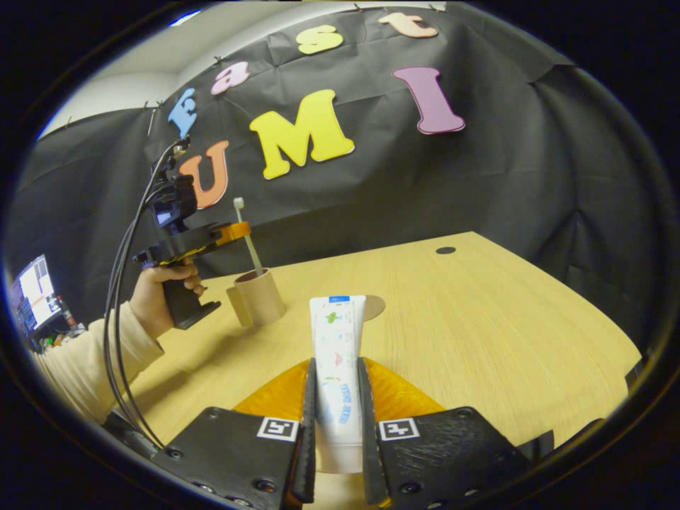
Question: Judging from the image, how far is the surface at <355, 384> from the surface at <380, 209> (cm)?
Answer: 64 cm

Question: how far behind the surface at <392, 423>, depth-wise, is the surface at <281, 327> (cm)?
Answer: 30 cm

Question: Is the gap between the camera and the surface at <429, 392> smaller than 8 cm? Answer yes or no.
Answer: no

Question: Which is farther from the spot the photo was taken from, the surface at <355, 384> or the surface at <423, 110>?
Answer: the surface at <423, 110>

